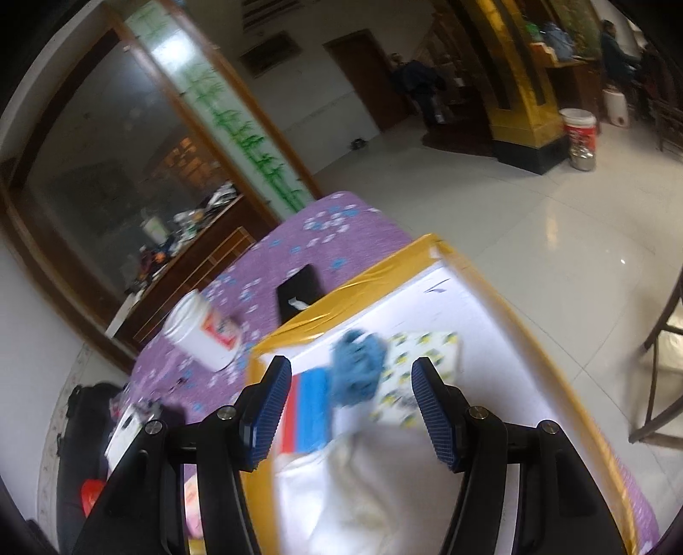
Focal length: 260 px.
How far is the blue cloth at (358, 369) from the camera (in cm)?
19.6
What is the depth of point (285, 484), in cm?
18.4
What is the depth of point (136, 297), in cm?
111.6
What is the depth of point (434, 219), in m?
1.626
